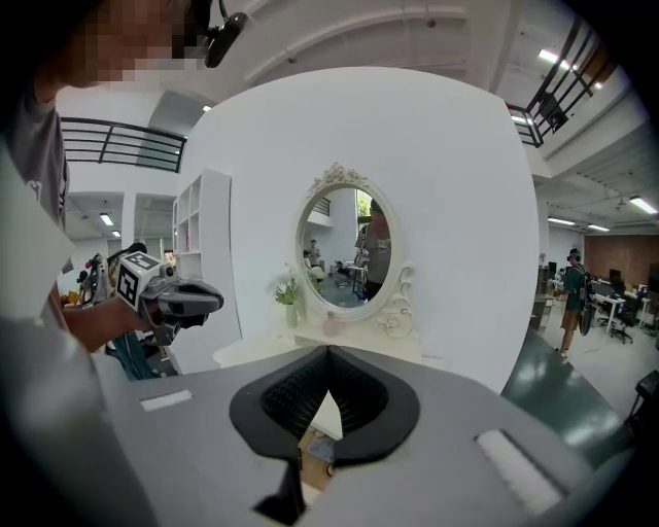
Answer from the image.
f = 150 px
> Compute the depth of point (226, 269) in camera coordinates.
1162 millimeters
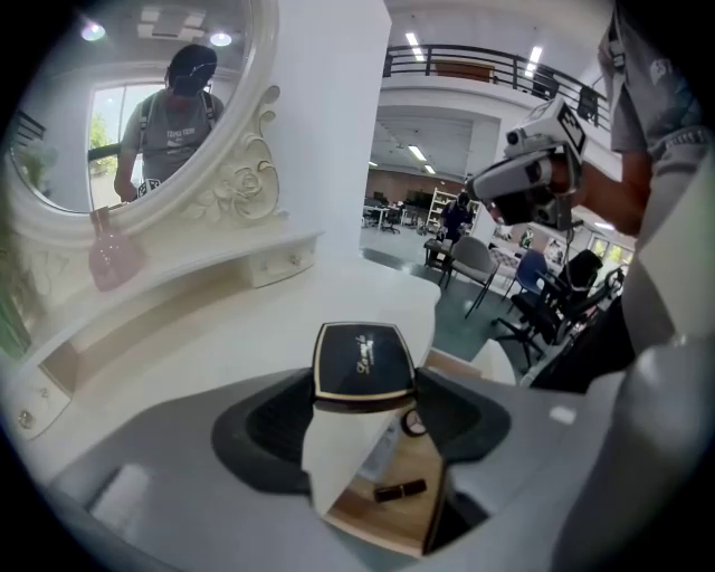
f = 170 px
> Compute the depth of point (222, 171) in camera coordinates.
226 millimeters
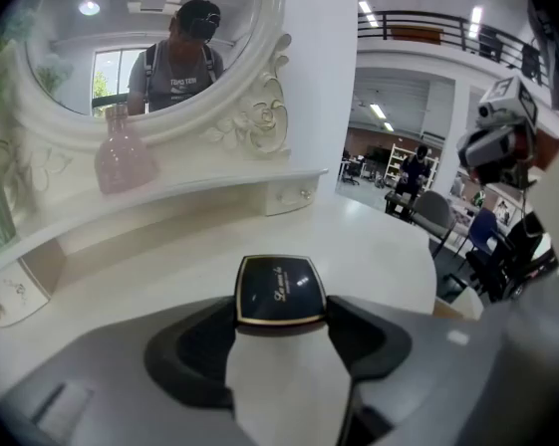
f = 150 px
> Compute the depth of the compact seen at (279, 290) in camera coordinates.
93 millimeters
